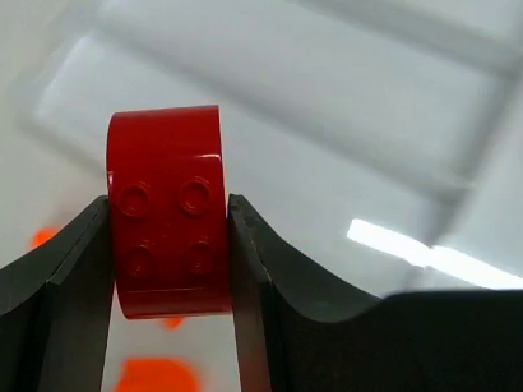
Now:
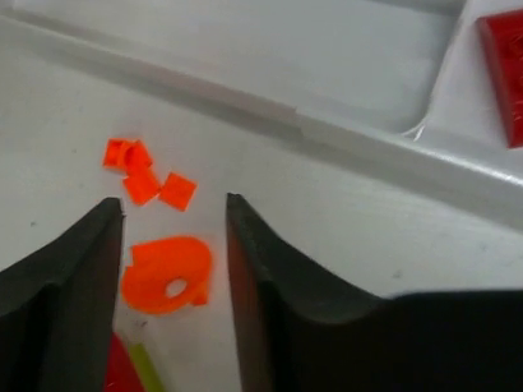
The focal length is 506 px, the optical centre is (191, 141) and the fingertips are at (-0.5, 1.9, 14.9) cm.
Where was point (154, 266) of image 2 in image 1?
[141, 384]
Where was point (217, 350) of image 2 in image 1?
out of view
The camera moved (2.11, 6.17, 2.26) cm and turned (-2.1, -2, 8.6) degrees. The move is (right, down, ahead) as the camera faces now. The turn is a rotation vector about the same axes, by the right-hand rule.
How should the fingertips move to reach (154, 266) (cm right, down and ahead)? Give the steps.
Match in image 1: (141, 384)
Lens distortion: small
Without the rotation = (141, 384) rotated by (2.1, 2, -8.6) degrees = (194, 365)
Parallax in y = 365 - 266 = 99 px
Pixels from centre = 365 - 141 = 224 px
Depth = (focal length * move down - pixels from centre * move ahead) / parallax = (506 * 6.17 - 224 * 2.26) / 99 = (3122.02 - 506.24) / 99 = 2615.78 / 99 = 26.4 cm
Right of the camera = (x - centre x) * depth / focal length = (154 - 191) * 26.4 / 506 = -1.9 cm
Down from the camera = (y - centre y) * depth / focal length = (266 - 141) * 26.4 / 506 = 6.5 cm
From the fingertips = (right, down, depth) - fingertips = (-1.9, 6.5, 26.4) - (-0.5, 1.9, 14.9) = (-1.4, 4.6, 11.5) cm
Would closing now pinch that exact spot? no
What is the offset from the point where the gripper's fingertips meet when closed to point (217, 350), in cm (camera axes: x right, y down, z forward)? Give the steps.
Match in image 1: out of view, so can't triangulate
Depth by eye ≈ 24.5 cm
Right of the camera = (x - centre x) * depth / focal length = (217 - 191) * 24.5 / 506 = 1.3 cm
Down from the camera = (y - centre y) * depth / focal length = (350 - 141) * 24.5 / 506 = 10.1 cm
From the fingertips = (right, down, depth) - fingertips = (1.3, 10.1, 24.5) - (-0.5, 1.9, 14.9) = (1.8, 8.2, 9.6) cm
Would closing now pinch that exact spot? no
